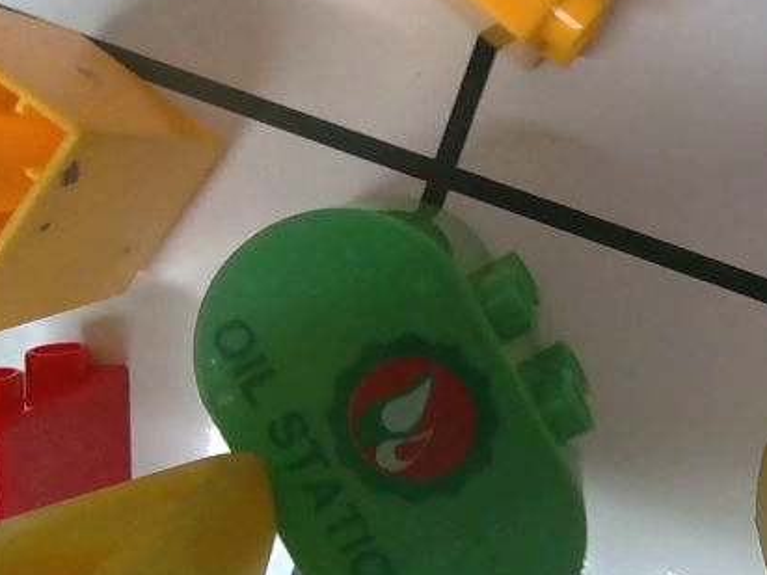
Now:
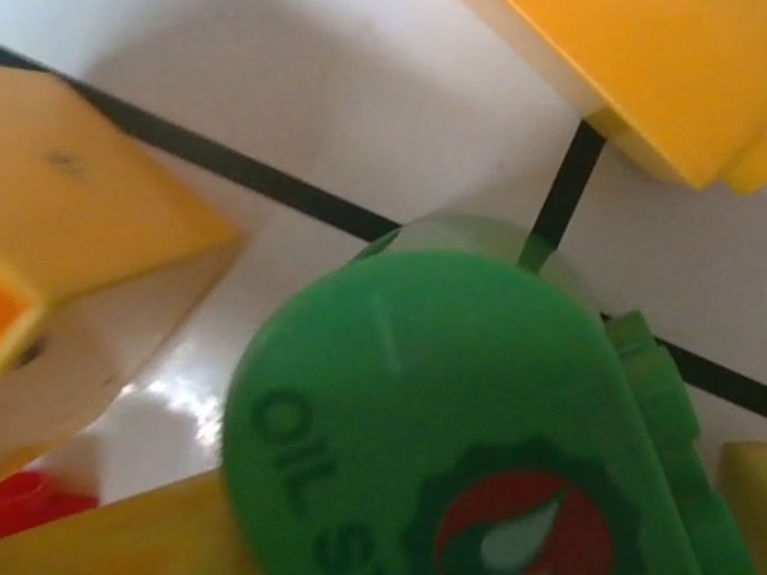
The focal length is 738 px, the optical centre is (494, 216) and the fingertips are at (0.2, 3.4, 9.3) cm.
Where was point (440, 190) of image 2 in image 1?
[376, 99]
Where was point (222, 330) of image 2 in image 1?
[215, 222]
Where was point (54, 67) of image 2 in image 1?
[77, 29]
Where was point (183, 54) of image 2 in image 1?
[173, 13]
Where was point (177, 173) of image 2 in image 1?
[174, 102]
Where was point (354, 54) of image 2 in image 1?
[305, 3]
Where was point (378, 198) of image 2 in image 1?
[331, 109]
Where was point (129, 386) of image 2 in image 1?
[143, 270]
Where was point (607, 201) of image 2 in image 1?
[498, 92]
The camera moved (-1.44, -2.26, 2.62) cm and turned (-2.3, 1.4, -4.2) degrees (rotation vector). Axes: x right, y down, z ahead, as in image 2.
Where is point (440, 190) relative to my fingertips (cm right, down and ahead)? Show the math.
Same point in image 1: (376, 99)
Lens distortion: small
Corrected for the turn = (376, 99) rotated by (2.3, -1.4, 4.2) degrees = (367, 59)
Shift in y = 59 - 190 = -131 px
Pixels from centre = 59 - 216 = -157 px
Depth = (focal length * move down - pixels from centre * move ahead) / shift = (738 * (-2.26) - (-157) * 2.62) / (-131) = (-1667.88 - (-411.34)) / (-131) = -1256.54 / (-131) = 9.6 cm
Right of the camera = (x - centre x) * depth / focal length = (440 - 494) * 9.6 / 738 = -0.7 cm
Down from the camera = (y - centre y) * depth / focal length = (190 - 216) * 9.6 / 738 = -0.3 cm
Offset = (right, down, depth) - fingertips = (-0.7, -0.3, 9.6) - (0.2, 3.4, 9.3) = (-0.9, -3.7, 0.3) cm
If I closed now, would that point be between the fingertips? no
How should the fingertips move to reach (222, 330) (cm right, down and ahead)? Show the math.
Same point in image 1: (215, 222)
Lens distortion: small
Corrected for the turn = (215, 222) rotated by (2.3, -1.4, 4.2) degrees = (195, 171)
Shift in y = 171 - 330 = -159 px
Pixels from centre = 171 - 216 = -45 px
Depth = (focal length * move down - pixels from centre * move ahead) / shift = (738 * (-2.26) - (-45) * 2.62) / (-159) = (-1667.88 - (-117.9)) / (-159) = -1549.98 / (-159) = 9.7 cm
Right of the camera = (x - centre x) * depth / focal length = (222 - 494) * 9.7 / 738 = -3.6 cm
Down from the camera = (y - centre y) * depth / focal length = (330 - 216) * 9.7 / 738 = 1.5 cm
Offset = (right, down, depth) - fingertips = (-3.6, 1.5, 9.7) - (0.2, 3.4, 9.3) = (-3.8, -1.9, 0.4) cm
If I closed now, would that point be between the fingertips? maybe
